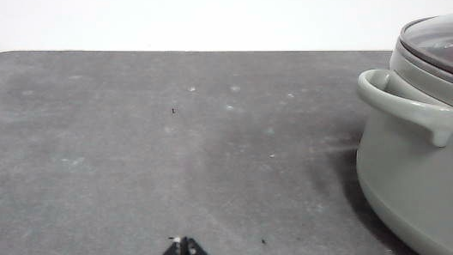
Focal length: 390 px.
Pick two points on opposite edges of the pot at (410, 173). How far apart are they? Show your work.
Actual size ≈ 16.6 cm
Edge pixels: (404, 26), (404, 242)
Size in pixels = 242 − 26 = 216 px
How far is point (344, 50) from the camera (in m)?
0.75
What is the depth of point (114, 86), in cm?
58.4
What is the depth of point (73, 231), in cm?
31.4
